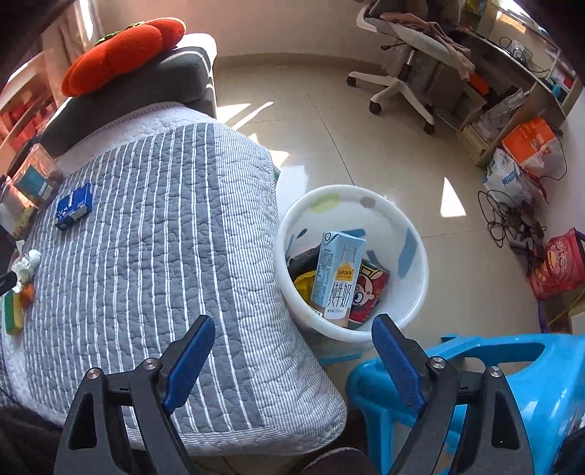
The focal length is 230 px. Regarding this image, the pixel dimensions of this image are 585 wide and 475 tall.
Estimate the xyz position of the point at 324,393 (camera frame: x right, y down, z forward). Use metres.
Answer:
(0.039, 0.171, 0.243)

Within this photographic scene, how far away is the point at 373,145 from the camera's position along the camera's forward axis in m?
0.781

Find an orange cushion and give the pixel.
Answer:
[121,48]

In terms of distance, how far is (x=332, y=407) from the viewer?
23.5 cm

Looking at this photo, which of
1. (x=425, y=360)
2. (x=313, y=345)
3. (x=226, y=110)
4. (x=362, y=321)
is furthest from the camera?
(x=226, y=110)

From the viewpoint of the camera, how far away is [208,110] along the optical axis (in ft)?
1.560

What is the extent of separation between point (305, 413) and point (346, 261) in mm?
188

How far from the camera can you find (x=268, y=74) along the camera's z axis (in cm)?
98.0

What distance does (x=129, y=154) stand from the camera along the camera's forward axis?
30.9 centimetres

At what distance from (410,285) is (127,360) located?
36.8 centimetres

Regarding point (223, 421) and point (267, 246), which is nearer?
point (223, 421)

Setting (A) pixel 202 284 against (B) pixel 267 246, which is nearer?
(A) pixel 202 284

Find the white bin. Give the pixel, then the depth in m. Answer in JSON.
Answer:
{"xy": [417, 292], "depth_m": 0.235}

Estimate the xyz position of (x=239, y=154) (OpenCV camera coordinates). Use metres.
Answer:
(-0.086, -0.163, 0.326)

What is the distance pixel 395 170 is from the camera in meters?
0.737

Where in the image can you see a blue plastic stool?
[512,384]

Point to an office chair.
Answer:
[420,44]

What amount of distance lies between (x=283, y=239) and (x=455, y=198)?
86.9cm

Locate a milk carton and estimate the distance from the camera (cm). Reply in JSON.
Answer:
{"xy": [338, 274], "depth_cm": 26.8}

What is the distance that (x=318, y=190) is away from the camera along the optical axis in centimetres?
25.9

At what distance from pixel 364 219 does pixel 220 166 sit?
22.9 cm

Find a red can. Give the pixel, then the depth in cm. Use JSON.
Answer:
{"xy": [369, 292], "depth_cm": 29.8}

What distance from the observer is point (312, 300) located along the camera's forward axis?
0.285 m
